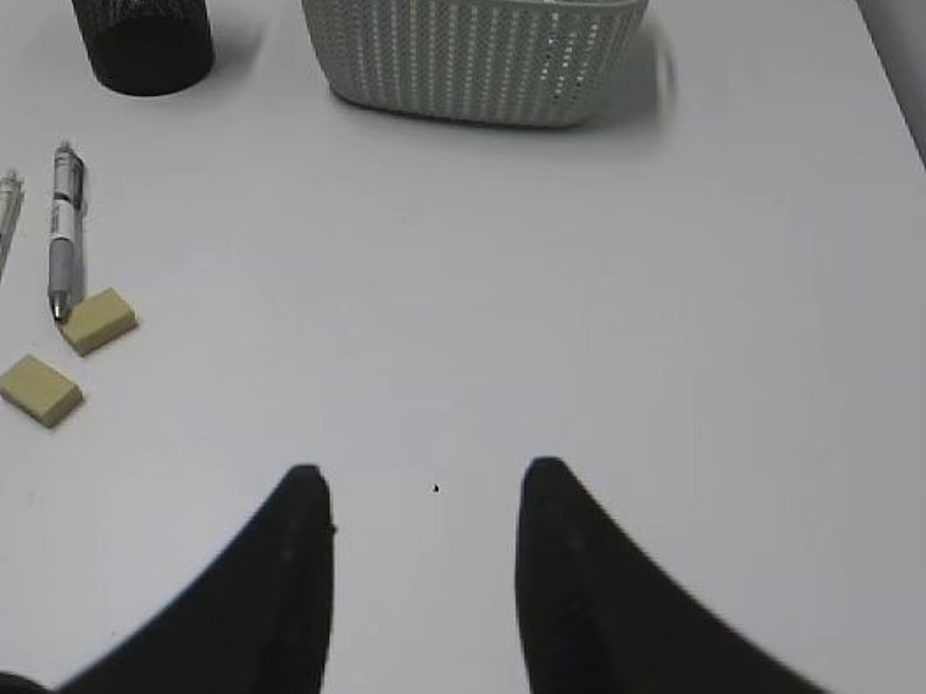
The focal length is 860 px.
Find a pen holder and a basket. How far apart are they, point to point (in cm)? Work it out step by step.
Pen holder: at (141, 11), depth ~ 48.8 cm
Basket: at (495, 42), depth ~ 46.6 cm
Offset across the image ~ 19.9 cm
Depth offset = 48.8 - 46.6 = 2.2 cm
Straight-line distance = sqrt(offset across the image**2 + depth offset**2) = sqrt(19.9**2 + 2.2**2) = 20.0 cm
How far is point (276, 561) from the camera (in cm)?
9.0
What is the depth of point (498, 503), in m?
0.364
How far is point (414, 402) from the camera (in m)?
0.394
